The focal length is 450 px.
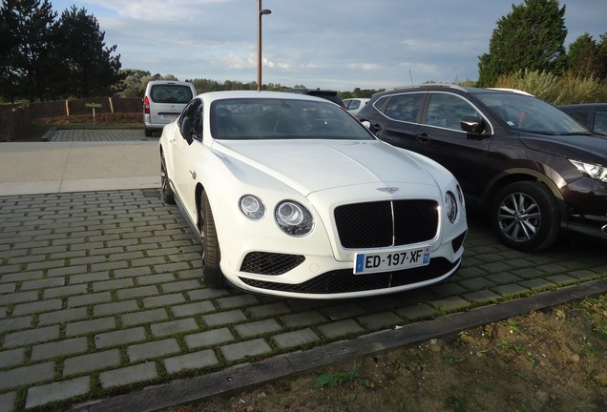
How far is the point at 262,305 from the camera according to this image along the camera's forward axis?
11.2ft

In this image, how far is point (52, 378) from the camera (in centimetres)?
247

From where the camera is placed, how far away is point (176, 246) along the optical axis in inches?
182

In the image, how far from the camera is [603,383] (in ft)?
8.66

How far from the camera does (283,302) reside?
347 centimetres

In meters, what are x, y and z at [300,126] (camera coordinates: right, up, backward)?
(-0.03, 0.79, -4.50)

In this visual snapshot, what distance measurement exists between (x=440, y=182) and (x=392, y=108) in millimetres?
3491

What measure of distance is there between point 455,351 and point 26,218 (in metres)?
5.05

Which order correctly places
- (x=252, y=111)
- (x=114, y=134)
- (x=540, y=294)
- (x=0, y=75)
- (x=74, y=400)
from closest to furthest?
(x=74, y=400)
(x=540, y=294)
(x=252, y=111)
(x=114, y=134)
(x=0, y=75)

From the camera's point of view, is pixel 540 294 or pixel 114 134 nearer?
pixel 540 294

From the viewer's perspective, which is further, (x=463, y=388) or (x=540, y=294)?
(x=540, y=294)

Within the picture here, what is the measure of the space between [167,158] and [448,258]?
387 cm

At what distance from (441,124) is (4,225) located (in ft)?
17.6

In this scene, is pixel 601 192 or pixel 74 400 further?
pixel 601 192

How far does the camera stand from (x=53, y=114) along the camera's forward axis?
2458 cm

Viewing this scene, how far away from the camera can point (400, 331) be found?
3047mm

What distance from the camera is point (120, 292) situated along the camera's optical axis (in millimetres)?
3543

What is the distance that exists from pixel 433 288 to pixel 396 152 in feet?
4.13

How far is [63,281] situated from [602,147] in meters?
5.13

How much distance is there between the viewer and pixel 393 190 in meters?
3.12

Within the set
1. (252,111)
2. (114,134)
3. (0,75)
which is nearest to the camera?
(252,111)

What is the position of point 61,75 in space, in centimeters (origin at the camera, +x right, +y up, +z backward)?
(-1993, 1073, -3744)

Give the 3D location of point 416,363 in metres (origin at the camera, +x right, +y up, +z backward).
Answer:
(0.69, -0.96, -2.75)
